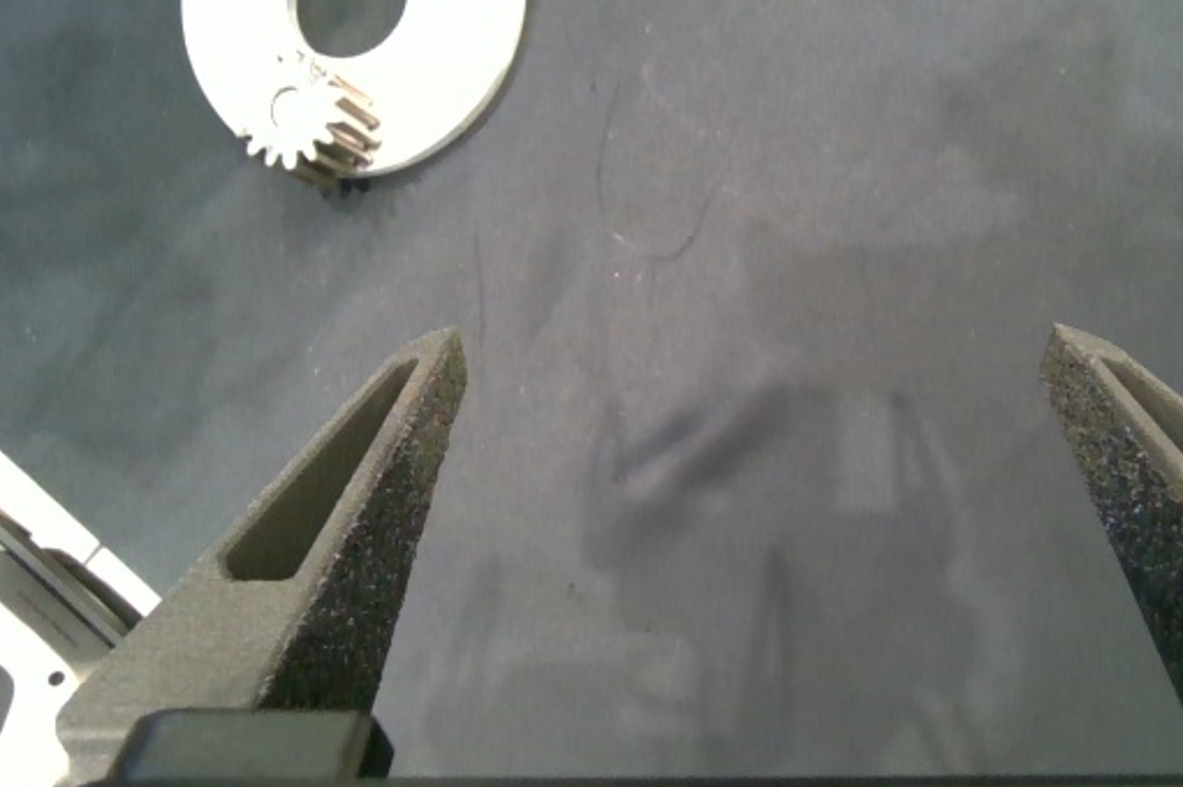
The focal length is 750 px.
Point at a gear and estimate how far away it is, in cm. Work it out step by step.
Position in the image: (311, 128)
Endpoints: (261, 96), (372, 153)
Apparent span = sqrt((372 - 261)**2 + (153 - 96)**2) = 125 px
Real span ~ 4.7 cm
Depth = focal length * real span / apparent span = 750 * 4.7 / 125 = 28.2 cm
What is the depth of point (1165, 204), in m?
0.26
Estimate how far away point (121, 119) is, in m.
0.31
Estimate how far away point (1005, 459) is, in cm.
26.3
